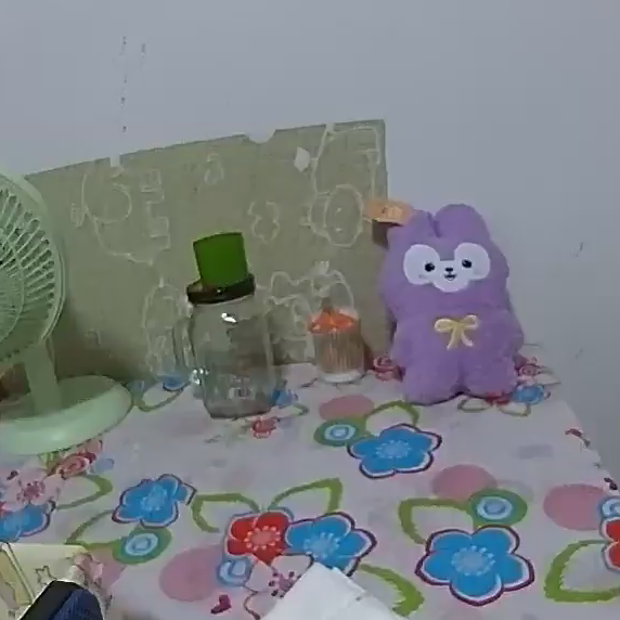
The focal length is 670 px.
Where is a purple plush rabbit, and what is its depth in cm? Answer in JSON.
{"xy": [444, 273], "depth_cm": 67.8}
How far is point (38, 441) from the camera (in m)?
0.67
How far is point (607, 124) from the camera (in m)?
0.70
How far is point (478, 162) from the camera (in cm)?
72.5
